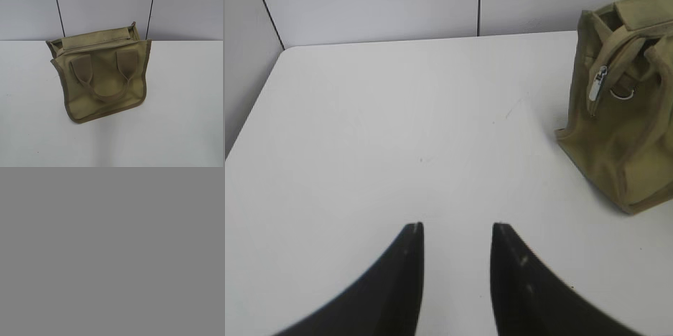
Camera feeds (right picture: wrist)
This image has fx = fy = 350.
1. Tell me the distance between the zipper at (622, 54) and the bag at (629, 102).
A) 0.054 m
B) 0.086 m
A) 0.054 m
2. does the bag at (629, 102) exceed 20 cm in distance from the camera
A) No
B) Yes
B) Yes
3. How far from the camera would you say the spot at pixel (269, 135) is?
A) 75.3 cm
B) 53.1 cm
B) 53.1 cm
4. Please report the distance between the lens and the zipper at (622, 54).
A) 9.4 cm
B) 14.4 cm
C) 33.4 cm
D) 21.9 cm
C) 33.4 cm
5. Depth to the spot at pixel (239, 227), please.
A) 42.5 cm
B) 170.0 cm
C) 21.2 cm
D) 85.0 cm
A) 42.5 cm
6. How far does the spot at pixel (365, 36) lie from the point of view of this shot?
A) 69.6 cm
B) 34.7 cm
A) 69.6 cm
